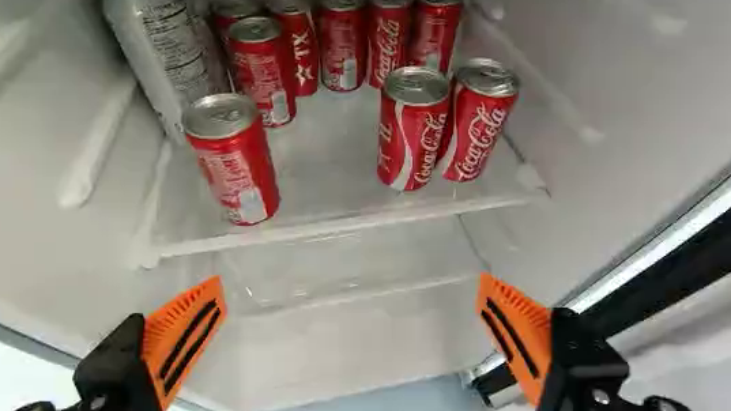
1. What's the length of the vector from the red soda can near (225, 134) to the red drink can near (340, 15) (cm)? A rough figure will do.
23 cm
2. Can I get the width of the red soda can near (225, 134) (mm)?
52 mm
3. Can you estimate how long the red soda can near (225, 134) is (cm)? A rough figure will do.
11 cm
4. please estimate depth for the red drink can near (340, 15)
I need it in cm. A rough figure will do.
36 cm
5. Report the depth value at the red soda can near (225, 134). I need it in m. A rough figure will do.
0.23 m
